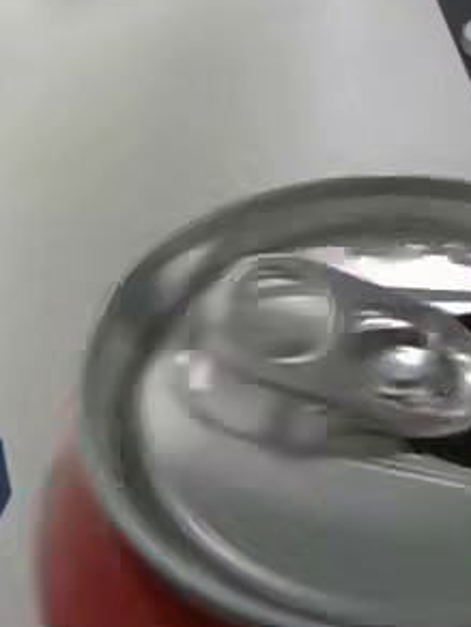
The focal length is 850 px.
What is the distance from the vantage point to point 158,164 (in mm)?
359

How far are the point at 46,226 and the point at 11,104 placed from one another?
0.113m

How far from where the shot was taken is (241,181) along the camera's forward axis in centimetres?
34.7

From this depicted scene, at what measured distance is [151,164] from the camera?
359 millimetres

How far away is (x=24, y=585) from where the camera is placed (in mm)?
203

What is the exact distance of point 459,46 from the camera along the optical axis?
2.414 metres

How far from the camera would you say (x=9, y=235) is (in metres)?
0.316

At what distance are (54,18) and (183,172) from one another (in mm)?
207

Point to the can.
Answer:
[422, 490]

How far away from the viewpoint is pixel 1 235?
1.036ft

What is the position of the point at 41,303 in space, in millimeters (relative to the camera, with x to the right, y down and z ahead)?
(-63, -4, 285)

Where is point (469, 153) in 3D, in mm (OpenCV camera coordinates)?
(104, -71, 365)

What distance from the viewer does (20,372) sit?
0.848 feet
